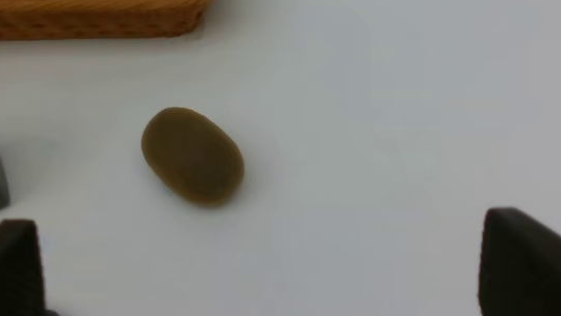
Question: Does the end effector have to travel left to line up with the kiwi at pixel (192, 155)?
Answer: Yes

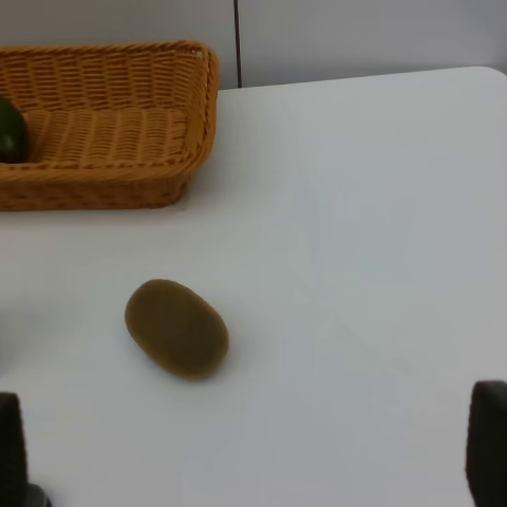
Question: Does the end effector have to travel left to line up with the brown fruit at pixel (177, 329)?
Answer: Yes

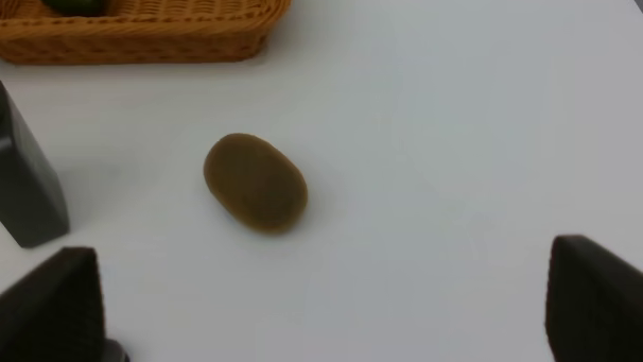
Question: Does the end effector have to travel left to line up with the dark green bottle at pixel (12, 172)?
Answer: Yes

